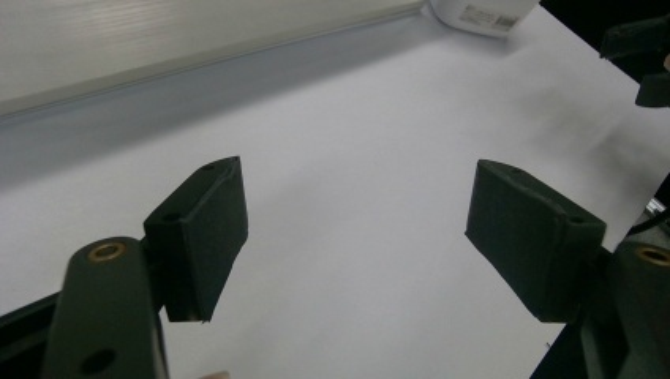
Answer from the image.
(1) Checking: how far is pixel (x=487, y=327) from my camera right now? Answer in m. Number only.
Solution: 0.212
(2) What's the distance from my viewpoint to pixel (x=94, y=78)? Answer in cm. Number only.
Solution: 20.9
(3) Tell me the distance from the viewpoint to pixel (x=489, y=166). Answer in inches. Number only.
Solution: 3.9
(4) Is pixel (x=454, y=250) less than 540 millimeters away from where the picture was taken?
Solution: Yep
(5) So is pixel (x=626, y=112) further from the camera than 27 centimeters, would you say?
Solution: Yep
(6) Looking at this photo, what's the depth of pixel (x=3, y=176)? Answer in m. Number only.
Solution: 0.176
